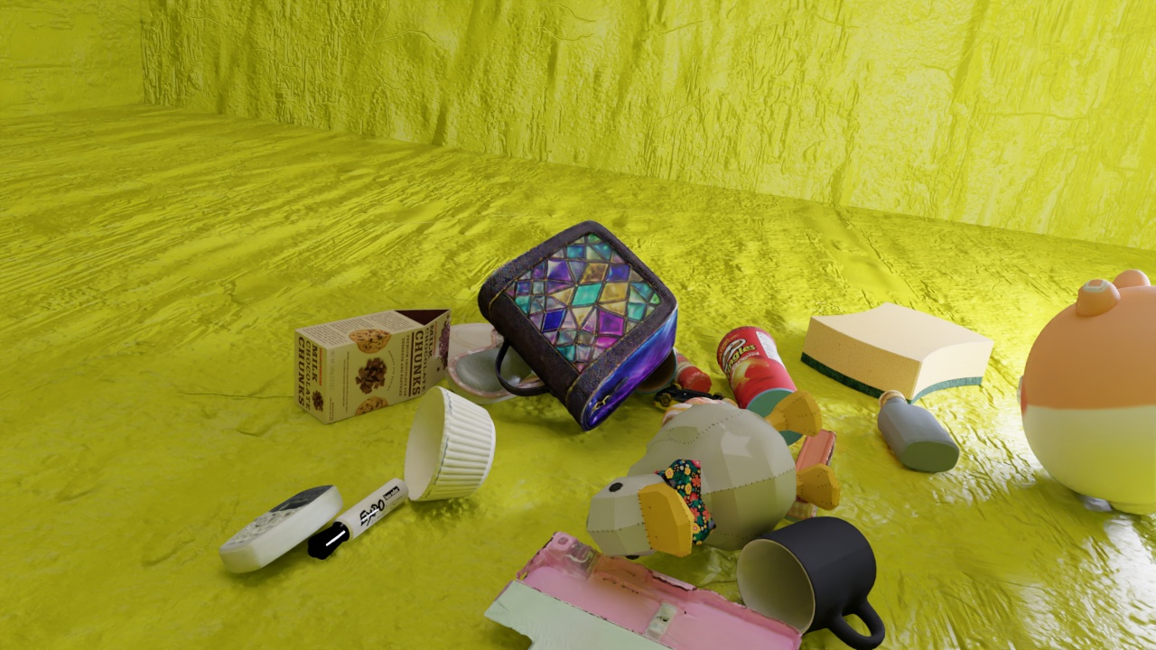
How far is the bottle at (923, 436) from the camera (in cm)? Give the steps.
Opposite edges: (880, 396), (947, 470)
Actual size ~ 13.1 cm
Size in pixels = sqrt((947 - 880)**2 + (470 - 396)**2) = 100 px
Focal length ~ 830 px
Depth = focal length * actual size / size in pixels = 830 * 13.1 / 100 = 108.7 cm
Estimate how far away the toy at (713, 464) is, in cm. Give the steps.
Opposite edges: (586, 521), (839, 488)
Actual size ~ 24.0 cm
Size in pixels = sqrt((839 - 586)**2 + (521 - 488)**2) = 255 px
Depth = focal length * actual size / size in pixels = 830 * 24.0 / 255 = 78.1 cm
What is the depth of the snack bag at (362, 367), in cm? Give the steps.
Opposite edges: (295, 379), (448, 349)
Actual size ~ 19.4 cm
Size in pixels = sqrt((448 - 295)**2 + (379 - 349)**2) = 156 px
Depth = focal length * actual size / size in pixels = 830 * 19.4 / 156 = 103.2 cm
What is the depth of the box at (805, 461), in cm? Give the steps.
Opposite edges: (821, 430), (806, 519)
Actual size ~ 10.2 cm
Size in pixels = sqrt((821 - 806)**2 + (519 - 430)**2) = 90 px
Depth = focal length * actual size / size in pixels = 830 * 10.2 / 90 = 94.1 cm
